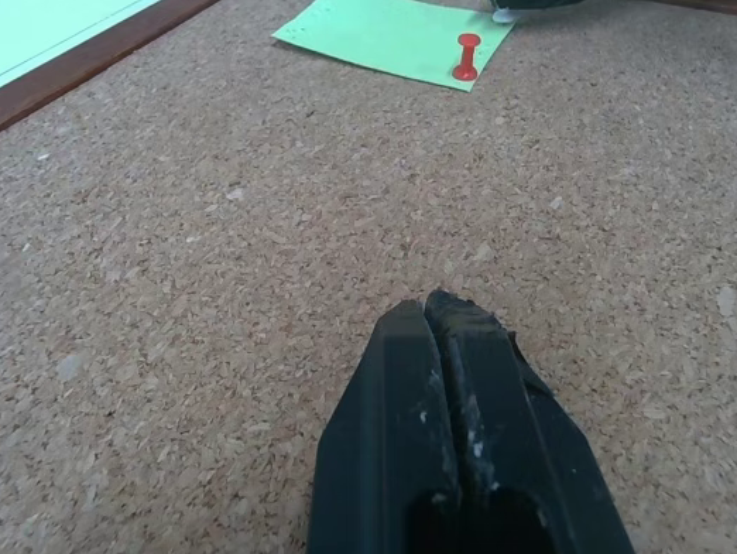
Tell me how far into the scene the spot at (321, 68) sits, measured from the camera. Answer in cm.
17.8 cm.
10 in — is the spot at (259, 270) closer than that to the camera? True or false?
True.
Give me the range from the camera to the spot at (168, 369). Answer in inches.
4.2 in.
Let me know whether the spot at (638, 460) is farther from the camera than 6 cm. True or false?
True.
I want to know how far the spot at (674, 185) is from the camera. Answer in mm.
135 mm.
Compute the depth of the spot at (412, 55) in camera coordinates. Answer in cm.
18.1 cm.
